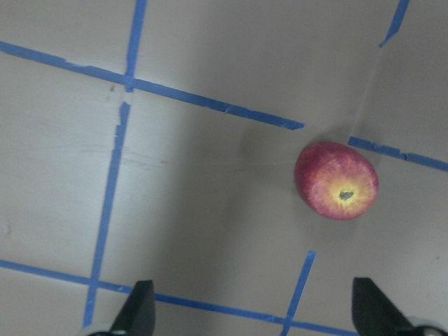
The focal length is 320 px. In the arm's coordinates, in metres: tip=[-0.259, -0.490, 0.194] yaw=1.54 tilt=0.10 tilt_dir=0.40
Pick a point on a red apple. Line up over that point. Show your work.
Red apple: at (337, 181)
Going straight down, the gripper lands at: (230, 185)
Error right in the image ≈ 0.095 m
Error up in the image ≈ 0.016 m
Image right, in the arm's axes = (cos(yaw), sin(yaw)) = (cos(1.54), sin(1.54)) = (0.031, 1.000)
Image up, in the arm's axes = (-sin(yaw), cos(yaw)) = (-1.000, 0.031)
Move = error right · image right + error up · image up = 0.095 · (0.031, 1.000) + 0.016 · (-1.000, 0.031) = (-0.013, 0.095) m
New position = tip + move = (-0.259, -0.490) + (-0.013, 0.095) = (-0.272, -0.395) m
Length of the move = √((-0.013)² + 0.095²) = 0.096 m
Lined up before the move (within 0.02 m)? 0.096 ≥ 0.02, so no
